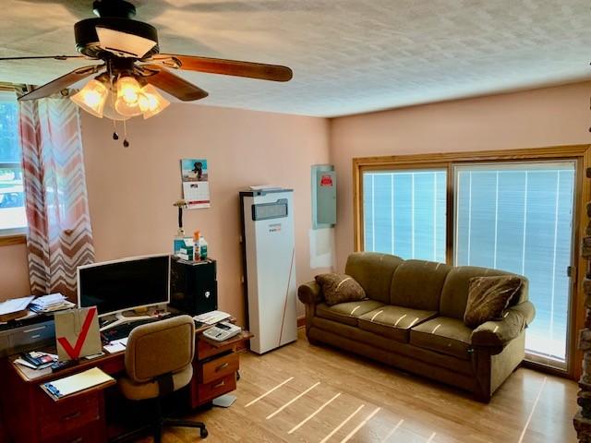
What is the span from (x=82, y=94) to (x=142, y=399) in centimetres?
191

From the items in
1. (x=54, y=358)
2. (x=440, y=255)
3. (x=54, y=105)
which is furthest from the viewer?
(x=440, y=255)

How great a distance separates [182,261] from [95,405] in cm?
120

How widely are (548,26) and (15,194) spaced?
11.4 ft

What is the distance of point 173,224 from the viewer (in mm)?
3914

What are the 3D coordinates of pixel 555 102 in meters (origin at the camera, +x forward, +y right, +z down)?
(3.58, 2.16, -0.99)

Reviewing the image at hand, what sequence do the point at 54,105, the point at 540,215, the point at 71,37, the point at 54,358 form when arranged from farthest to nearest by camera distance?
the point at 540,215 > the point at 54,105 > the point at 54,358 > the point at 71,37

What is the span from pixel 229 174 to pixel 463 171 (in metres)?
2.33

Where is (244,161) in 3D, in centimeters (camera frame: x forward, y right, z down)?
(445, -53, -63)

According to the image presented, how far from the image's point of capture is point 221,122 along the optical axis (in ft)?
13.9

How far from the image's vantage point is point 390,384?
3695mm

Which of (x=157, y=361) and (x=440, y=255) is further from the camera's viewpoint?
(x=440, y=255)

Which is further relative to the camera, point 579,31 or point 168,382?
point 168,382

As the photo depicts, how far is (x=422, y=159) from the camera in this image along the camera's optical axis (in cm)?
453

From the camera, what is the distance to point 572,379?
12.0ft

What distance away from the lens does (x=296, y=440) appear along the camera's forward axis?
295 centimetres

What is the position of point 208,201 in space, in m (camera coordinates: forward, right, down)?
(4.15, -0.84, -0.19)

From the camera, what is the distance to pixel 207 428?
3096mm

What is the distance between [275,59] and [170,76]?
78 centimetres

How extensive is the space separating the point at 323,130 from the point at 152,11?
12.4 feet

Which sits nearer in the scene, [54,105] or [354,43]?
[354,43]

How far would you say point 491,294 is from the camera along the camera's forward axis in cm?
354

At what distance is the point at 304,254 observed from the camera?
516 cm
